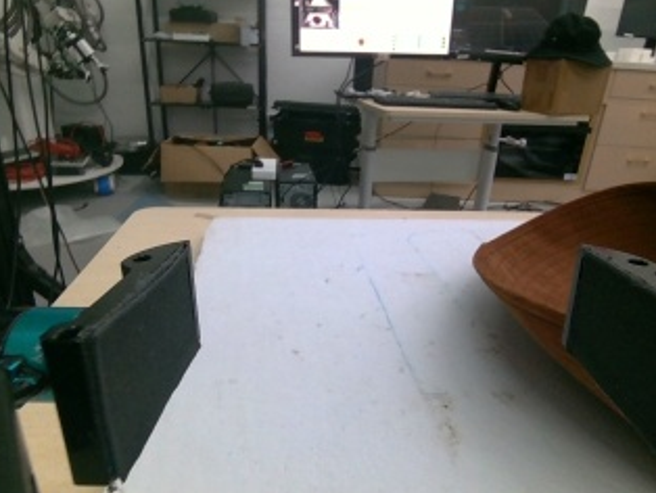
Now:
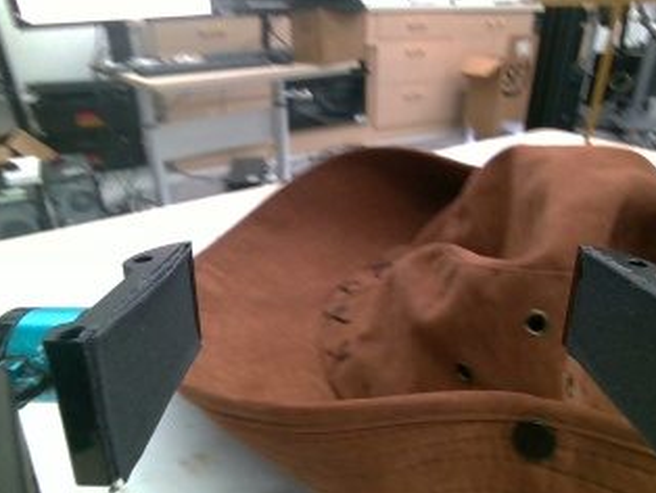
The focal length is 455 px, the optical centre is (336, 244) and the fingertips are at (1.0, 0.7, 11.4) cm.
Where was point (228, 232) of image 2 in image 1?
[507, 233]
